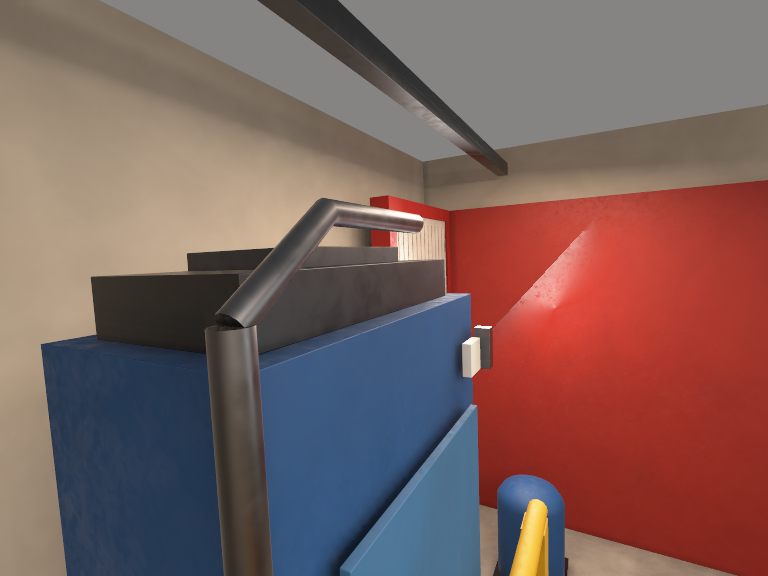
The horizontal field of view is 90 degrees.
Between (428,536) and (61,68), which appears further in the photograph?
(61,68)

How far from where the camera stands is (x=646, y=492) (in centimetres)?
290.6

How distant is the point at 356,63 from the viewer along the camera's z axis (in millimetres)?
1265

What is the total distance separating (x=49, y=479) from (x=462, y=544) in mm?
1239

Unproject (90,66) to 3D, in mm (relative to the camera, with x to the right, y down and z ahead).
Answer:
(-958, -723, 1257)

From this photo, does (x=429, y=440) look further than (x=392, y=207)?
No

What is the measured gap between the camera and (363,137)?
2.732 meters

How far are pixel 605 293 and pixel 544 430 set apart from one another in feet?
4.052

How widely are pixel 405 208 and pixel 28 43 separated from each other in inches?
76.26

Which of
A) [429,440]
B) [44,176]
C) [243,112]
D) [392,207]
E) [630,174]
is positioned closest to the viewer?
[429,440]

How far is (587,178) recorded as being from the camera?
119.17 inches

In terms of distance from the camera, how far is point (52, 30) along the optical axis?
1.169m

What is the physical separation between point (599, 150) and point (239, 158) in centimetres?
265.6

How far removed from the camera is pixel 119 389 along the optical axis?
1.936 feet

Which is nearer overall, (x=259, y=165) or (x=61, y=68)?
(x=61, y=68)

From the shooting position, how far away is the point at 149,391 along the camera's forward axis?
55.1 cm

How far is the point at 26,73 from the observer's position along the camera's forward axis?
1.116 m

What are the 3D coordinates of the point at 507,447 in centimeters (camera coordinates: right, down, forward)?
(108.4, 140.1, 338.3)

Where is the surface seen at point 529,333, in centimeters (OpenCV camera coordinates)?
(121.1, 37.9, 320.8)

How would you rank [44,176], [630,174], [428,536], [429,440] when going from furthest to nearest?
[630,174] > [44,176] > [429,440] > [428,536]

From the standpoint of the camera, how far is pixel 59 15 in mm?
1184

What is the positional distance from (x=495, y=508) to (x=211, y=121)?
371.0 cm

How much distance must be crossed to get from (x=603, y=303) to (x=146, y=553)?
3.111 m
